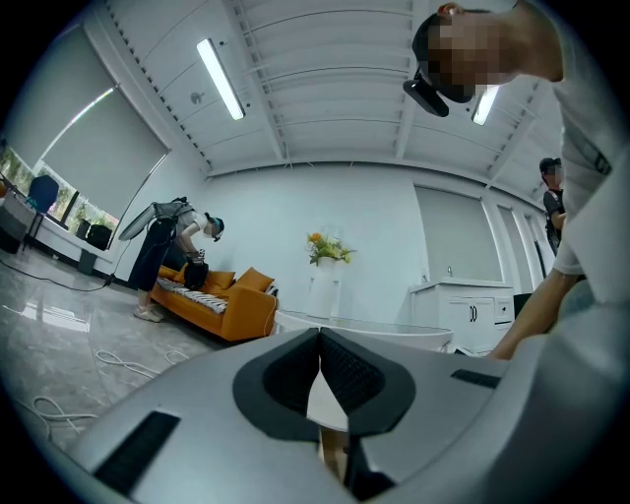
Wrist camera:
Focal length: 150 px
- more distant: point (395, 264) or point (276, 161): point (276, 161)
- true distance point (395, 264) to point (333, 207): 1.06 m
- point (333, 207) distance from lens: 1.94 m
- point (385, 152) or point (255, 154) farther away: point (255, 154)
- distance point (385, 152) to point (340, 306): 2.43 m
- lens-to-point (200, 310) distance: 0.90 m
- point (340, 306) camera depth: 1.45 m
